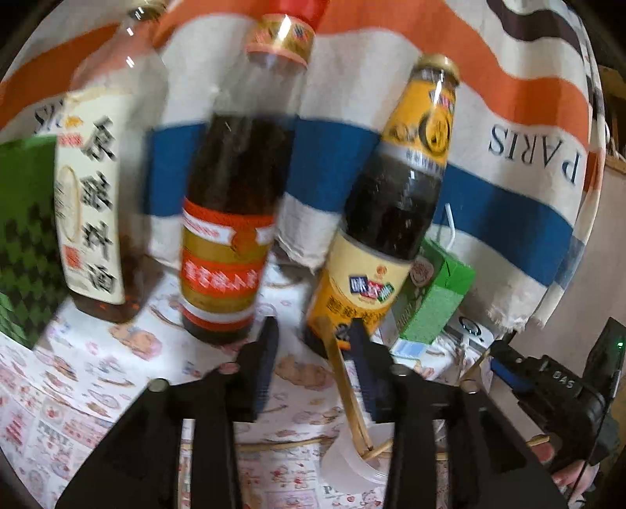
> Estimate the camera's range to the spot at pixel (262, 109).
around 0.109 metres
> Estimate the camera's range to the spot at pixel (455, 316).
around 0.290 metres
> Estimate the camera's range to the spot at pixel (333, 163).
around 0.152 metres
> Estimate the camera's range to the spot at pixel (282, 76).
around 0.105 metres
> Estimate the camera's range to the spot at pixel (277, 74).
around 0.103 metres
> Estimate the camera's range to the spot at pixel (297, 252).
around 0.187 metres
